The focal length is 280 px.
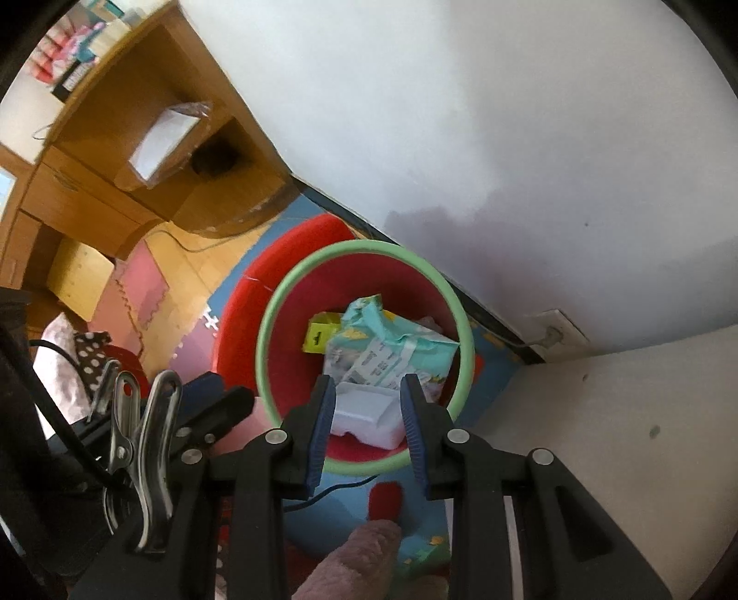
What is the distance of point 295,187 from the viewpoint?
2.915ft

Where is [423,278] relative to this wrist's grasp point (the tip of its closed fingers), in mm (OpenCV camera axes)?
(56, -70, 169)

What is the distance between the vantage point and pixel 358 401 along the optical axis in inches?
12.86

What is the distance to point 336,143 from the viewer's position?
451 millimetres

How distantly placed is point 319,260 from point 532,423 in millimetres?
415

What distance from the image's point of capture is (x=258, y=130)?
60.6 cm

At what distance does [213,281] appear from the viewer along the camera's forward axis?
94.8 centimetres

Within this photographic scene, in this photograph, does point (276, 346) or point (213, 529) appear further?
point (276, 346)

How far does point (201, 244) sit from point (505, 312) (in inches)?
43.64

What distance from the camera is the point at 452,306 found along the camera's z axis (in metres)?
0.266

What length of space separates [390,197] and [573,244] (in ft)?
1.135

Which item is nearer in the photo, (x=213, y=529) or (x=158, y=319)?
(x=213, y=529)

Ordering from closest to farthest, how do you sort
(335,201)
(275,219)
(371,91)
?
1. (371,91)
2. (335,201)
3. (275,219)

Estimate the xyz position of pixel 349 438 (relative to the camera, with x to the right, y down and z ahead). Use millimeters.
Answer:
(-24, 155, 319)

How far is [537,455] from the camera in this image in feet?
0.213

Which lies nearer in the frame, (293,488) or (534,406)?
(293,488)

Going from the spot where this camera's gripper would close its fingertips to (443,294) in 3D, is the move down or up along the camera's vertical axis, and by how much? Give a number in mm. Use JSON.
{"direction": "up", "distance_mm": 52}

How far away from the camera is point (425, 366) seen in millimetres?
280

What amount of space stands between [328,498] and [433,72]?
964 millimetres

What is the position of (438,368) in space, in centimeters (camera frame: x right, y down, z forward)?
(7.0, 5.9, 27.8)

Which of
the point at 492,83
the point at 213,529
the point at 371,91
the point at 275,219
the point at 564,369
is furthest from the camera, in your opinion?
the point at 275,219

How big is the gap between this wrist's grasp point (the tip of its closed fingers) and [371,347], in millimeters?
230

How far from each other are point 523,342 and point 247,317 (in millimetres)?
575

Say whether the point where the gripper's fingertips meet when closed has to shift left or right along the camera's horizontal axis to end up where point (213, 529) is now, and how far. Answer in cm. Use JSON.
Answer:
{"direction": "left", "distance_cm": 4.4}

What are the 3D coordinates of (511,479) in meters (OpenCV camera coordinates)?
(0.039, 0.047, 0.062)

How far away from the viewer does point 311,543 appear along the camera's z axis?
2.239 feet

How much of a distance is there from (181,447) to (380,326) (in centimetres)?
21.7
